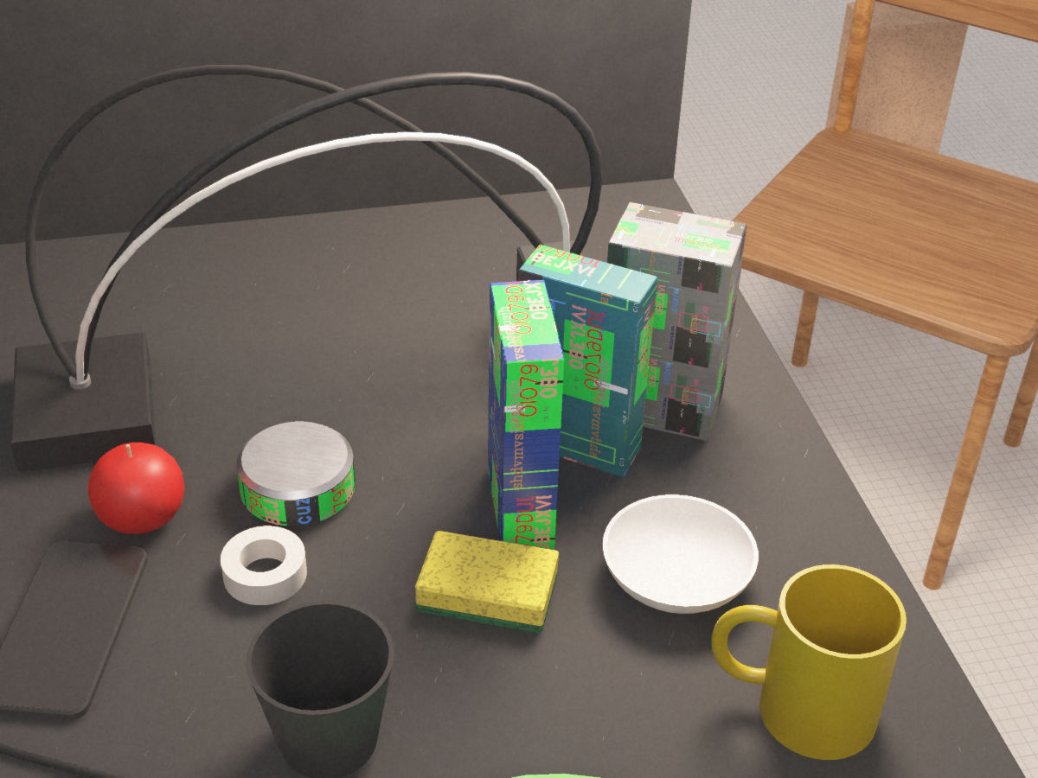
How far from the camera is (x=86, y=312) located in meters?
1.033

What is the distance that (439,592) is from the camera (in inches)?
37.92

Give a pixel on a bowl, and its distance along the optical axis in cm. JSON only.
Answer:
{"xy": [680, 553], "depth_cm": 102.3}

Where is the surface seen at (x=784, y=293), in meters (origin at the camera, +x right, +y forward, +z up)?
(0.496, 2.679, 0.179)

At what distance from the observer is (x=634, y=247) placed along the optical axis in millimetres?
1035

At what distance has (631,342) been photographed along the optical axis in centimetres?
100.9

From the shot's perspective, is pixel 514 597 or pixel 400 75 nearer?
pixel 514 597

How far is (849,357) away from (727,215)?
48.9 centimetres

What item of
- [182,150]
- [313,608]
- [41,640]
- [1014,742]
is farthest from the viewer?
[1014,742]

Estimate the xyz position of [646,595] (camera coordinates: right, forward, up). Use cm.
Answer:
(8.5, 95.7, -13.8)

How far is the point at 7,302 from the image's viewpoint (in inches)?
49.12

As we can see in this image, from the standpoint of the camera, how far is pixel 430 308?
1.254 meters

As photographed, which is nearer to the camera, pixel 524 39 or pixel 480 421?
pixel 480 421

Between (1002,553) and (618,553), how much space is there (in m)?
1.336

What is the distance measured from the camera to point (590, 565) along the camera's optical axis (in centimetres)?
101.7

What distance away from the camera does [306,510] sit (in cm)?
102.8

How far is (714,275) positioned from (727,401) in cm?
16.6

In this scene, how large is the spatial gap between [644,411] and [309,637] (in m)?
0.356
